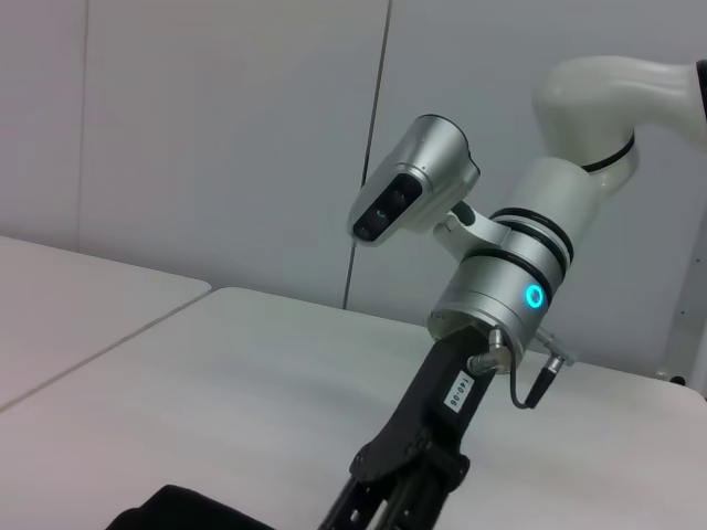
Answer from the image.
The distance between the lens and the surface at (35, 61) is 87.4 cm.
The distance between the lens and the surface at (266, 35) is 81.1 cm.
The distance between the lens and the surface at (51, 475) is 43.2 cm.
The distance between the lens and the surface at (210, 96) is 84.2 cm.
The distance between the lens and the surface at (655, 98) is 46.4 cm.
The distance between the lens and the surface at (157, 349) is 64.3 cm.
